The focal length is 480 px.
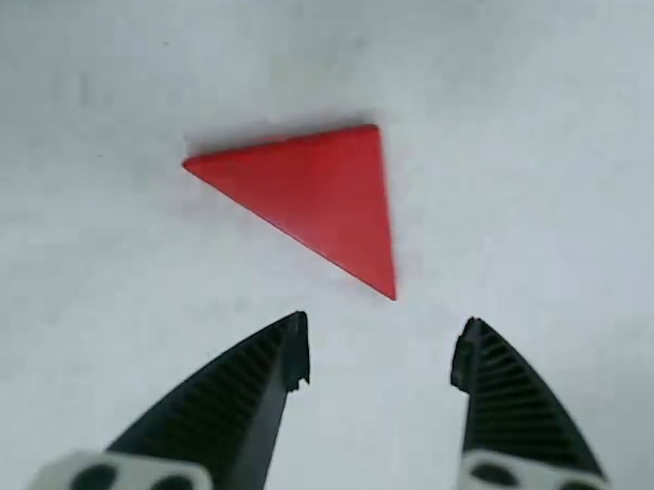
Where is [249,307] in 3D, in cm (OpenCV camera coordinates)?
(-3.2, 2.6, 20.0)

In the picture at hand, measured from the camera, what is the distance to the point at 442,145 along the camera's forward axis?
17.5 centimetres

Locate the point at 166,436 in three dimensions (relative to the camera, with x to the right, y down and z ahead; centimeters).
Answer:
(-2.8, 3.3, 8.5)

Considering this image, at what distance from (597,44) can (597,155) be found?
0.132ft

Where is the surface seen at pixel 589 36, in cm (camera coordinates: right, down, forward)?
(8.8, -7.0, 16.1)

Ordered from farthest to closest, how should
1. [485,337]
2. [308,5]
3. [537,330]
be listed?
1. [537,330]
2. [308,5]
3. [485,337]

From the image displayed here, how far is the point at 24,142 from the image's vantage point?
0.170 metres

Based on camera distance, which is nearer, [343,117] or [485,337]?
[485,337]

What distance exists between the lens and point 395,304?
20.4 centimetres

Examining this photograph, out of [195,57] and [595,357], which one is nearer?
[195,57]

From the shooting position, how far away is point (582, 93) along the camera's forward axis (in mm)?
170

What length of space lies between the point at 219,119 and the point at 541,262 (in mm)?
139

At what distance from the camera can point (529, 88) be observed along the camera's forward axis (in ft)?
0.553

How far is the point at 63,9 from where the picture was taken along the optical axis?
0.153 m

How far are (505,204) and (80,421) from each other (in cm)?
20.8

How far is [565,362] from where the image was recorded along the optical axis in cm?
22.5

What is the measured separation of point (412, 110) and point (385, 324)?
90mm

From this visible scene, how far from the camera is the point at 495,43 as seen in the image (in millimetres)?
162

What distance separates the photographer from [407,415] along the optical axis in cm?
23.4

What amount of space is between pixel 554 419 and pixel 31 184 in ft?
0.588

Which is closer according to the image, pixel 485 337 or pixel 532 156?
pixel 485 337

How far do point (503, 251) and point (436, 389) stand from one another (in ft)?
0.244

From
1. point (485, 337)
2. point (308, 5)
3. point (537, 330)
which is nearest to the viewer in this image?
point (485, 337)
